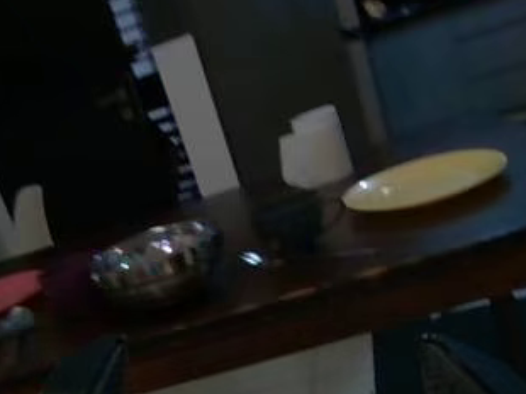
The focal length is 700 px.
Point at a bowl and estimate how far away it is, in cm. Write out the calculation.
Position in the image: (165, 265)
Edge pixels: (103, 291), (221, 240)
Span in pixels = √((221 − 103)² + (291 − 240)²) = 129 px
True span ≈ 14.7 cm
Depth = focal length × true span / span in pixels = 700 × 14.7 / 129 = 79.8 cm
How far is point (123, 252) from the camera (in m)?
0.875
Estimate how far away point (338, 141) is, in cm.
112.3
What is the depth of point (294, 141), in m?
1.137
